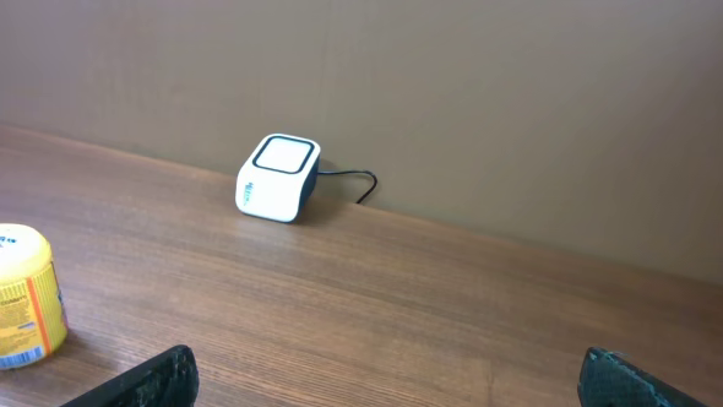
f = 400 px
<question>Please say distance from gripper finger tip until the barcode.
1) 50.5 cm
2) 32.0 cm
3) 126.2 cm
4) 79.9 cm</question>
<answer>2)</answer>
